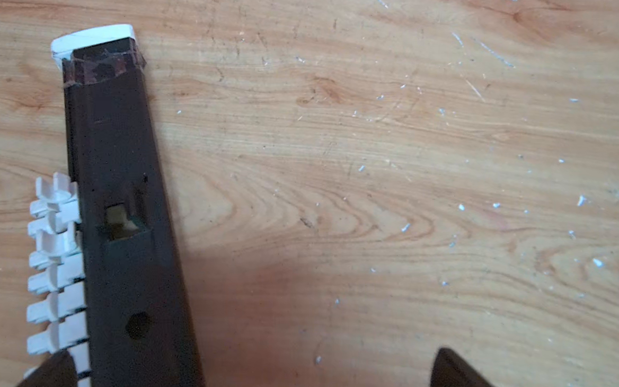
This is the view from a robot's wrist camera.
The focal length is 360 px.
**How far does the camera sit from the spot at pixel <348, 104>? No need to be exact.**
From where the picture was taken, the spot at pixel <348, 104> is about 0.22 metres away.

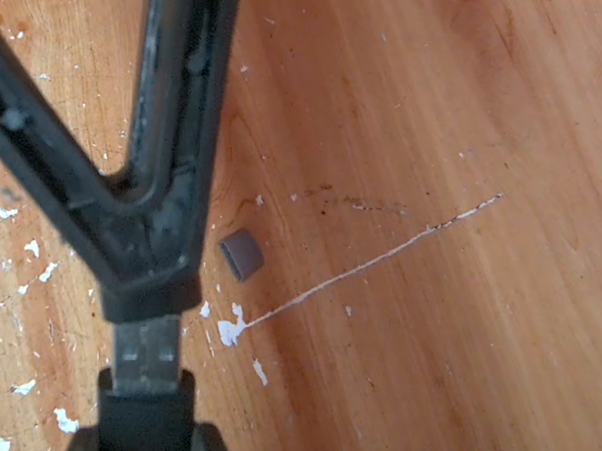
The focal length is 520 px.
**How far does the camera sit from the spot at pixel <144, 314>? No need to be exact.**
From where the picture was taken, the spot at pixel <144, 314> is about 0.09 metres away.

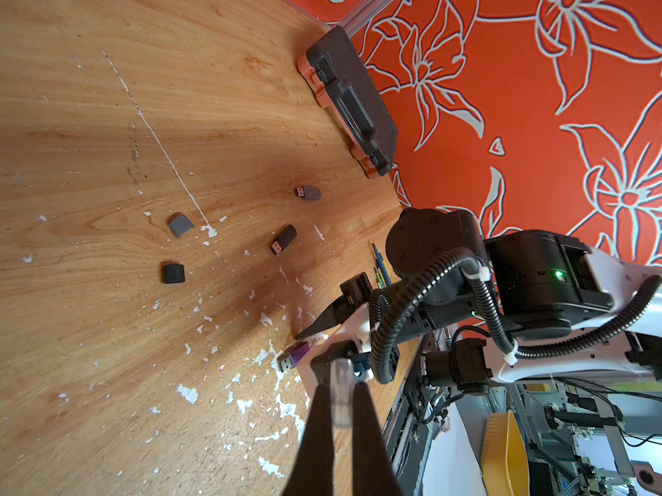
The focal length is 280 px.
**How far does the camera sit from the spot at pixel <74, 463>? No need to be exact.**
From where the picture was taken, the spot at pixel <74, 463> is about 0.18 metres away.

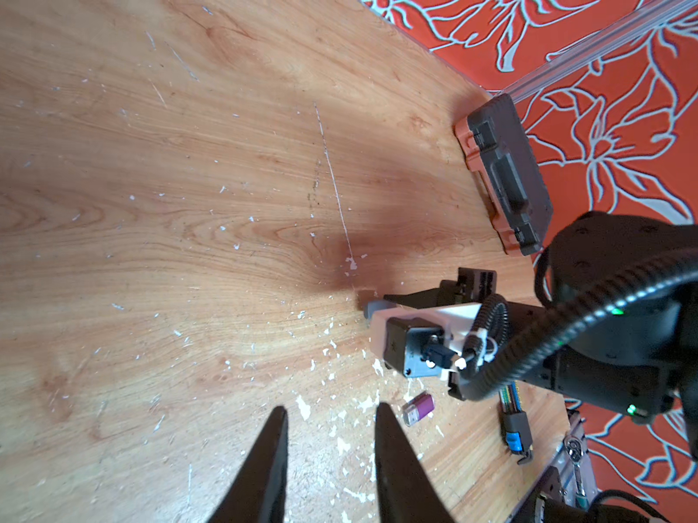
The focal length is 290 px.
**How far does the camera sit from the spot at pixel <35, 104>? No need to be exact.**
From where the picture was taken, the spot at pixel <35, 104> is about 0.17 metres away.

